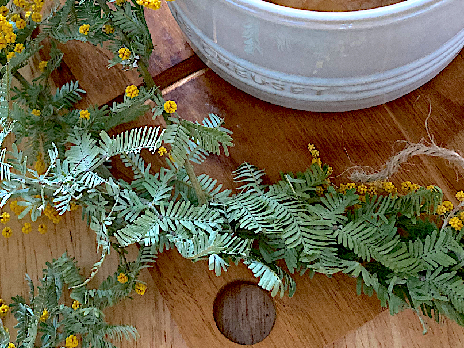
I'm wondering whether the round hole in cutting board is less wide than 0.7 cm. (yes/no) No.
